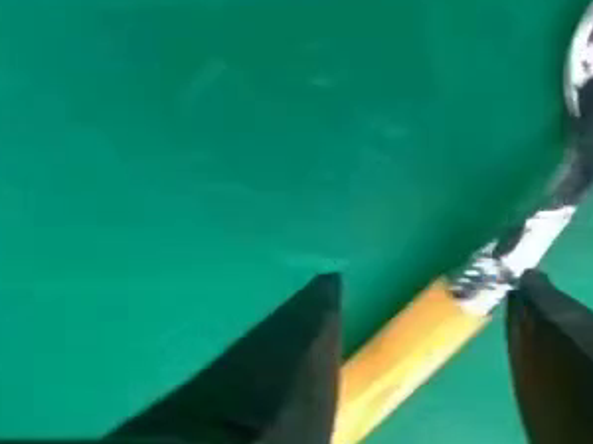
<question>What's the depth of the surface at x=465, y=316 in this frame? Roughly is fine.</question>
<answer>about 11 centimetres</answer>
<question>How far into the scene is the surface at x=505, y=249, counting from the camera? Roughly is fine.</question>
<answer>about 11 centimetres</answer>
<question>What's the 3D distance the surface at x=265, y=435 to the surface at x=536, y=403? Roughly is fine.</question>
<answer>about 5 centimetres</answer>
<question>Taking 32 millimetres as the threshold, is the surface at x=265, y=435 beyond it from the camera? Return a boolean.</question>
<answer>true</answer>
